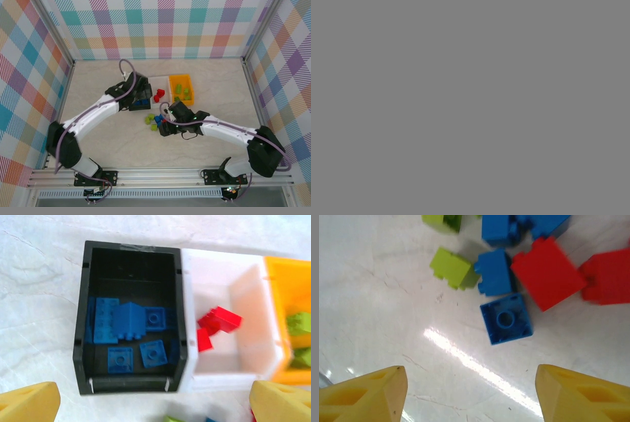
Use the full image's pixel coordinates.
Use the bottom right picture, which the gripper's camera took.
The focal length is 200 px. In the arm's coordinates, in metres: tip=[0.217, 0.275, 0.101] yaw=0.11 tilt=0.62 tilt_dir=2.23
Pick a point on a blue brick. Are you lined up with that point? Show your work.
Blue brick: pixel (506, 319)
Where the gripper would land if lowered straight down: (504, 346)
Error right in the picture ≈ 0.005 m
Error up in the picture ≈ 0.024 m
Picture right, in the arm's axes = (cos(yaw), sin(yaw)) = (cos(0.11), sin(0.11)) = (0.994, 0.110)
Picture up, in the arm's axes = (-sin(yaw), cos(yaw)) = (-0.110, 0.994)
Move = error right × picture right + error up × picture up = 0.005 × (0.994, 0.110) + 0.024 × (-0.110, 0.994) = (0.002, 0.024) m
Target = tip + move = (0.217, 0.275) + (0.002, 0.024) = (0.219, 0.299) m
Distance to move = √(0.002² + 0.024²) = 0.024 m
Lined up (within 0.02 m)? 0.024 ≥ 0.02, so no
